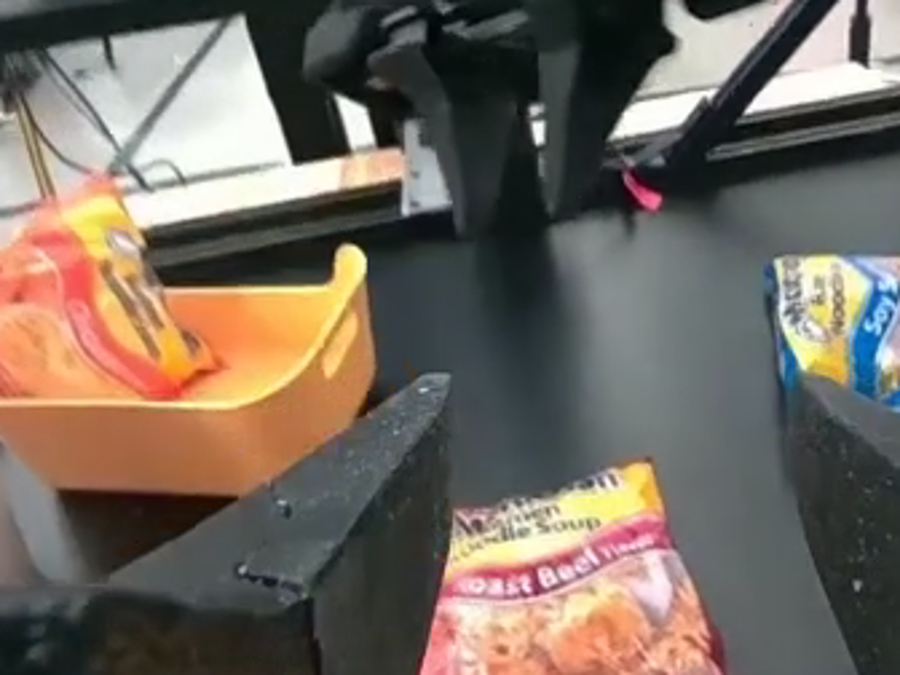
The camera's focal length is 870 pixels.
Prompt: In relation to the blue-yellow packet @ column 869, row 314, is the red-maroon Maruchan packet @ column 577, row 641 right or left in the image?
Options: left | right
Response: left

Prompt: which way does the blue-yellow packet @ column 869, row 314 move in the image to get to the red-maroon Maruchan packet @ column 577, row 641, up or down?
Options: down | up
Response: down

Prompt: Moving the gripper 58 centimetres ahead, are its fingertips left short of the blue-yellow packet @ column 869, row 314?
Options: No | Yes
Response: No

